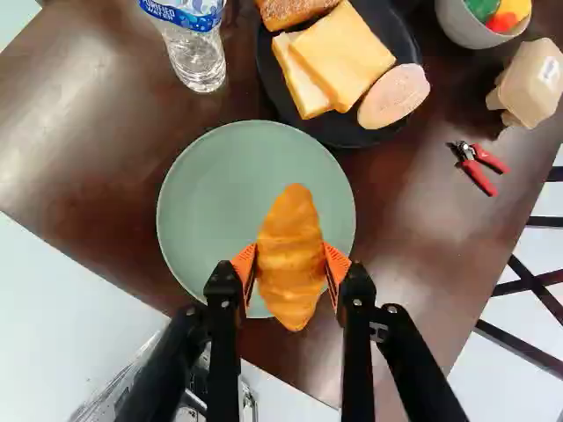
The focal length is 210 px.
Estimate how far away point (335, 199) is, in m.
0.296
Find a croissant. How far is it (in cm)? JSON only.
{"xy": [290, 257], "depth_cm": 16.4}
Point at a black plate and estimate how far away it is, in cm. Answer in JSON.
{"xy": [339, 134], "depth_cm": 30.9}
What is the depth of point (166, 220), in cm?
24.9
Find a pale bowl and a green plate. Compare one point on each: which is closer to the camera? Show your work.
Pale bowl: pixel (459, 25), depth ≈ 30.0 cm
Green plate: pixel (207, 198), depth ≈ 26.5 cm
Compare the depths: 26.5 < 30.0
Closer: green plate
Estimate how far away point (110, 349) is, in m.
0.846
